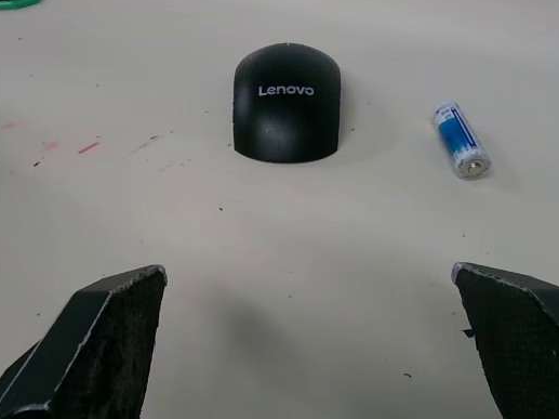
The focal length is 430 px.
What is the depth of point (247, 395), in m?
0.12
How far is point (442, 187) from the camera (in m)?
0.19
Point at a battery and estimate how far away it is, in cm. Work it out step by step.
Pixel: (469, 157)
Endpoints: (446, 147), (475, 133)
Apparent size = sqrt((475 - 446)**2 + (147 - 133)**2) = 32 px
Physical size ~ 1.4 cm
Distance = focal length * physical size / apparent size = 430 * 1.4 / 32 = 18.8 cm
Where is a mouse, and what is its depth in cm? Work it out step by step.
Pixel: (287, 86)
Endpoints: (234, 101), (340, 105)
Apparent size = sqrt((340 - 234)**2 + (105 - 101)**2) = 106 px
Physical size ~ 5.2 cm
Distance = focal length * physical size / apparent size = 430 * 5.2 / 106 = 21.1 cm
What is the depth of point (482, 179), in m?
0.19
